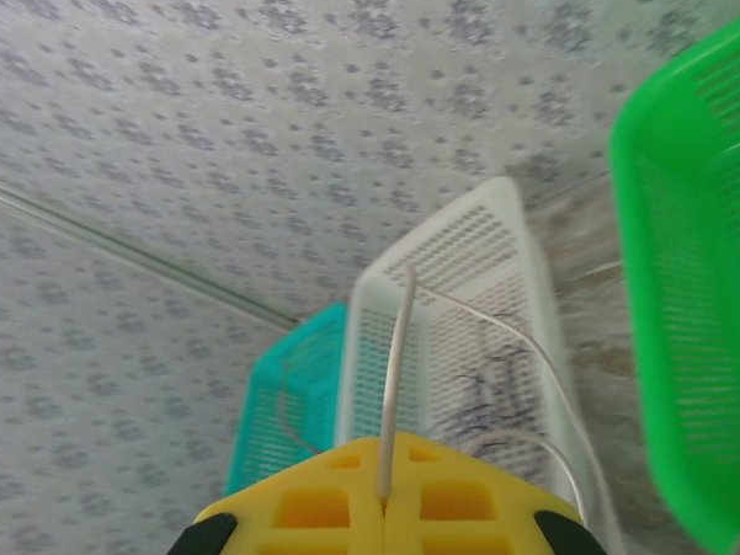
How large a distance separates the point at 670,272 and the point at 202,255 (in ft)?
2.500

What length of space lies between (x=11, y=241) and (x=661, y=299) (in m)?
0.925

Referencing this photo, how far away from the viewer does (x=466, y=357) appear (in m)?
0.562

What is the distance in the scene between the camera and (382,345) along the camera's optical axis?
1.978 ft

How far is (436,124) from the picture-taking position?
0.531m

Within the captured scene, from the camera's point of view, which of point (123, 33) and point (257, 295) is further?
point (257, 295)

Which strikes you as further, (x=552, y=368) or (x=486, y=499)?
(x=552, y=368)

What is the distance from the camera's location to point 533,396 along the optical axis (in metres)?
0.464

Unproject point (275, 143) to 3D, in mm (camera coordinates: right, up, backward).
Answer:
(-118, 168, -602)

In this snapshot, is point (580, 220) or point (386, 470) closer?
point (386, 470)

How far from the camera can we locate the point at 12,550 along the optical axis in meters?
0.683

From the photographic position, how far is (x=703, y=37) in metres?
0.397

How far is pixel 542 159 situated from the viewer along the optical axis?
545mm

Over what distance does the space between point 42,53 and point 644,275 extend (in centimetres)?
65.1

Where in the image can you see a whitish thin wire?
(395,375)

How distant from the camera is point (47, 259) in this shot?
82.0 cm

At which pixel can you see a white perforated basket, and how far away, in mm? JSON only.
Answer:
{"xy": [464, 271], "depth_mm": 591}

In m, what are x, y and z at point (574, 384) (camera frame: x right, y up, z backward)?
(0.190, -0.100, -0.442)

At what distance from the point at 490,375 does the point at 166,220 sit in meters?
0.589
